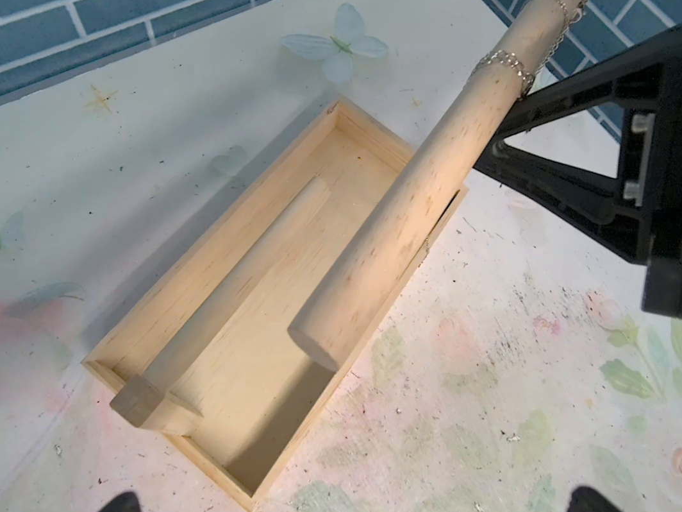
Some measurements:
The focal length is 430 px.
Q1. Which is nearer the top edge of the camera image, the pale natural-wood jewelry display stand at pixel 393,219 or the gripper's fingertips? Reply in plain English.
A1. The pale natural-wood jewelry display stand at pixel 393,219 is nearer the top of the camera image than the gripper's fingertips.

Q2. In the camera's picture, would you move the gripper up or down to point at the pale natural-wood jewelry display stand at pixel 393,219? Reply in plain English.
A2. To point right at the pale natural-wood jewelry display stand at pixel 393,219, the image-frame shift for the gripper is up.

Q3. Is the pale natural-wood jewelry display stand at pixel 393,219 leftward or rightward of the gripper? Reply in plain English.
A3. In the photo, the pale natural-wood jewelry display stand at pixel 393,219 is found to the right of the gripper.

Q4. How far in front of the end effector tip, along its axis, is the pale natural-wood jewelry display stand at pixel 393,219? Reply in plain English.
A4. The gripper's remaining advance to be level with the pale natural-wood jewelry display stand at pixel 393,219 is 5.6 centimetres.

